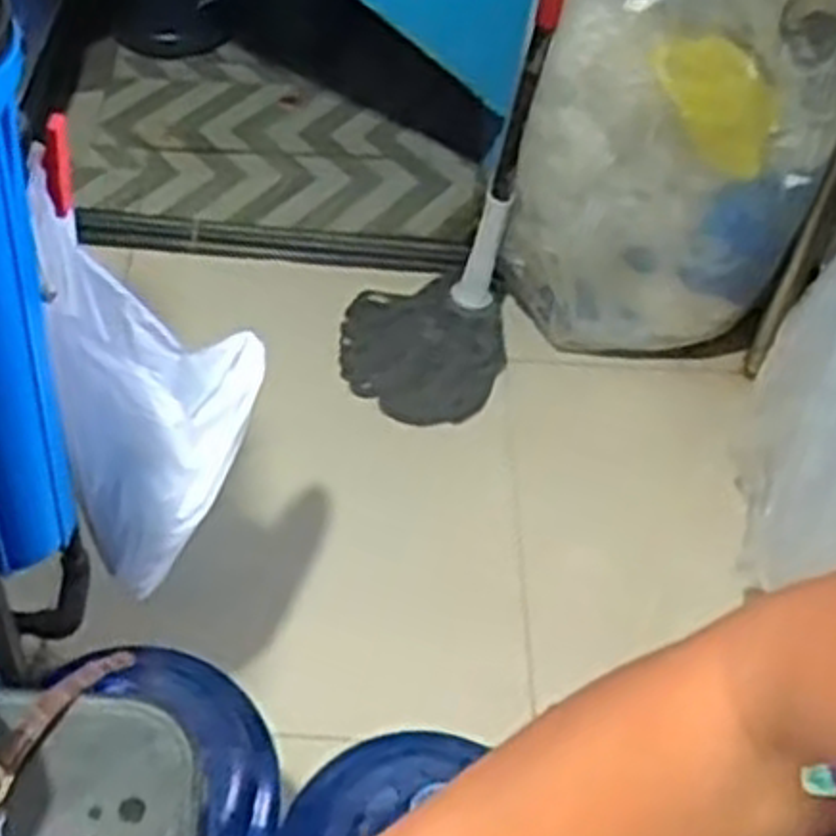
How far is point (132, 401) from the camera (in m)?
1.014
